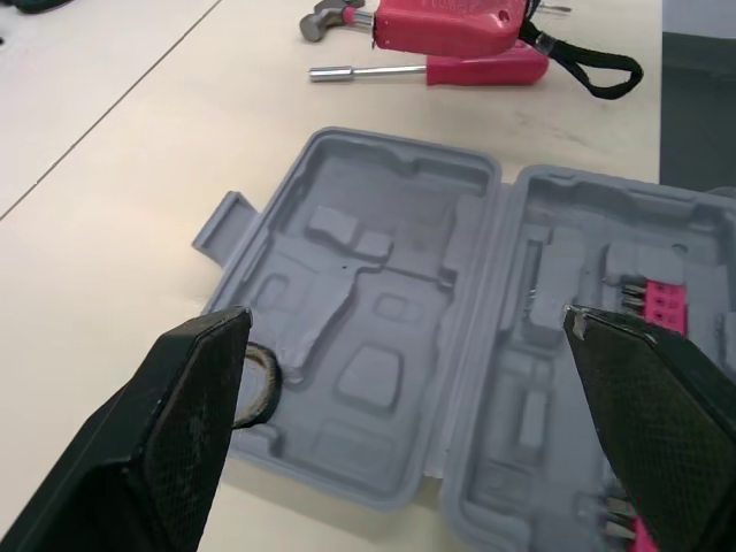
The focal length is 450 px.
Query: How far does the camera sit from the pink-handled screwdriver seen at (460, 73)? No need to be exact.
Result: roughly 33cm
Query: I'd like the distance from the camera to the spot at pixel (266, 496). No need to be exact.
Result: roughly 18cm
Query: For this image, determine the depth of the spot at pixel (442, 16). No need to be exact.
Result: roughly 18cm
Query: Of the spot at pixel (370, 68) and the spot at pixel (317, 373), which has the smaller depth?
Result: the spot at pixel (317, 373)
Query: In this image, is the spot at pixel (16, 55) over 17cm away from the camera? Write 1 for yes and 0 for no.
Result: 1
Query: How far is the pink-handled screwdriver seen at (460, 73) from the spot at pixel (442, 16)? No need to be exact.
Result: roughly 16cm
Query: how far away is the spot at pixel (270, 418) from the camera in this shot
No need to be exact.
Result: roughly 20cm
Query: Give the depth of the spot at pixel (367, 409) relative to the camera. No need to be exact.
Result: roughly 20cm
